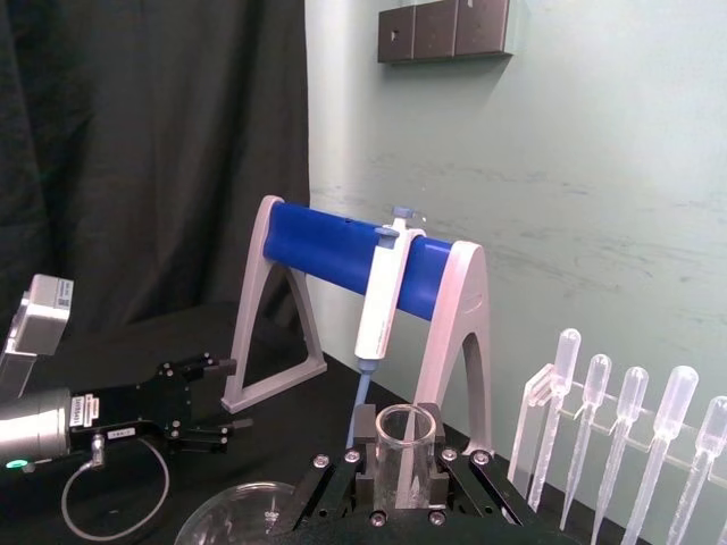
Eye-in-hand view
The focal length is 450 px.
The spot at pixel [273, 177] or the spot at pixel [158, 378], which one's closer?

The spot at pixel [158, 378] is closer to the camera.

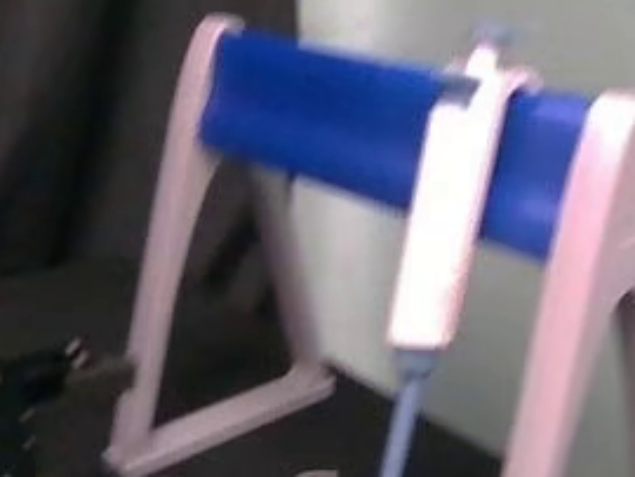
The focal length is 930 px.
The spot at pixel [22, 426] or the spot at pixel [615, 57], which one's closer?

The spot at pixel [22, 426] is closer to the camera.

